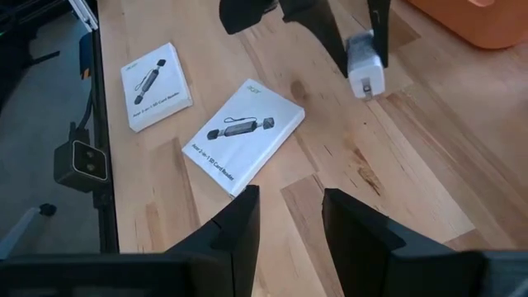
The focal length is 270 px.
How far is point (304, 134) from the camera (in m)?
0.288
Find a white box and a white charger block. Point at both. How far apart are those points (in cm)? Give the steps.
White box: pixel (154, 83), depth ≈ 35.8 cm
White charger block: pixel (365, 66), depth ≈ 21.5 cm
Gap in the image plane ≈ 23.3 cm
Depth gap = 35.8 - 21.5 = 14.3 cm
Straight-line distance = √(gap in the image plane² + depth gap²) = √(23.3² + 14.3²) = 27.3 cm
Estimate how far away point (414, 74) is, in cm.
28.7
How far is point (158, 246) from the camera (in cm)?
27.3
